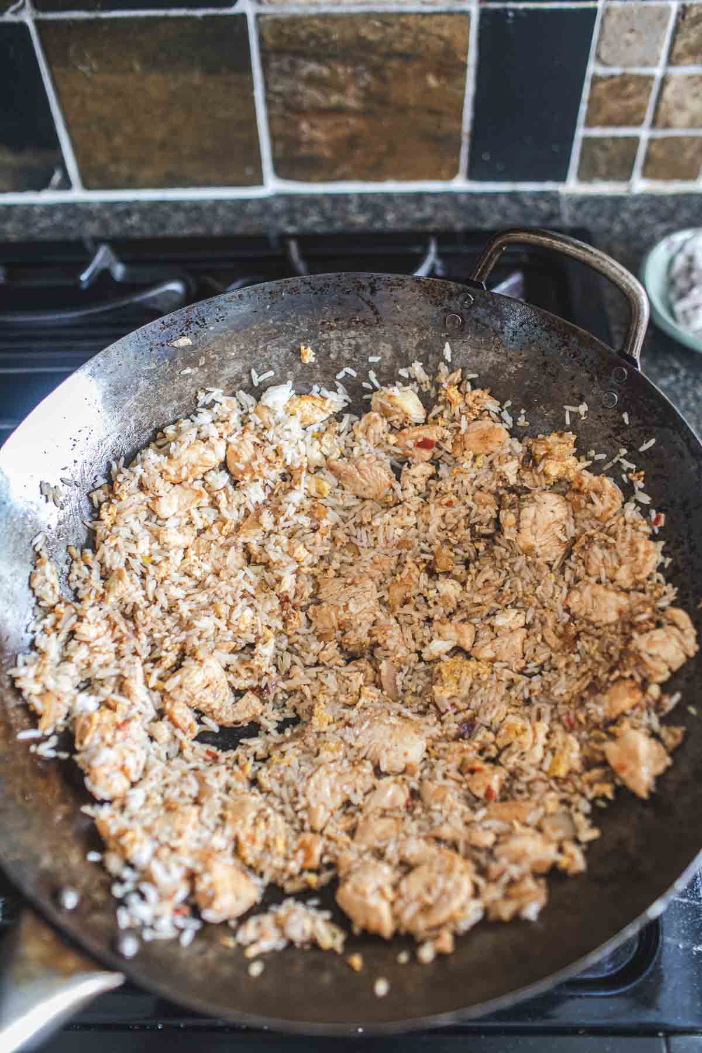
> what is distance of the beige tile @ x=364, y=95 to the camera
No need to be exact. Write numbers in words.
six hundred forty-four millimetres
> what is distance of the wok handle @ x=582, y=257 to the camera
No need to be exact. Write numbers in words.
five hundred twenty-one millimetres
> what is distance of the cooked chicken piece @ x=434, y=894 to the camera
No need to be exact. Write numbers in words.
four hundred sixty-four millimetres
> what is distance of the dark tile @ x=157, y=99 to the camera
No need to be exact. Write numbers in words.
six hundred forty-five millimetres
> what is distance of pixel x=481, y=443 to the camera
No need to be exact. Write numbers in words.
five hundred seventy-three millimetres
